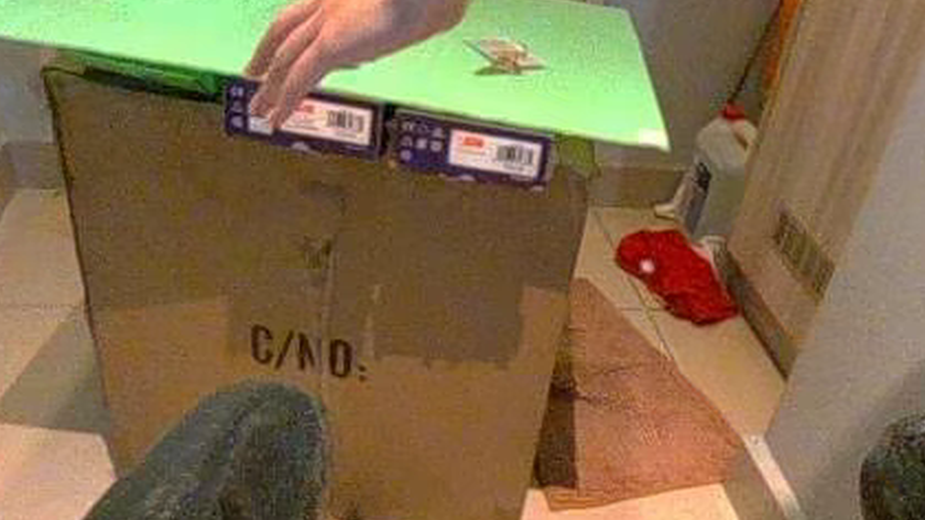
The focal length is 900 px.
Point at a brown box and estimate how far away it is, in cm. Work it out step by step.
Position in the image: (384, 287)
Endpoints: (83, 268), (551, 364)
Apparent span = √((551 - 83)² + (364 - 268)²) = 478 px
Real span ≈ 47.1 cm
Distance from the camera = focal length × real span / apparent span = 900 × 47.1 / 478 = 88.7 cm
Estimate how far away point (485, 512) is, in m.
1.022
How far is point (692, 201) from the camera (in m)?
1.646
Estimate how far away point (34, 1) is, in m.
0.759
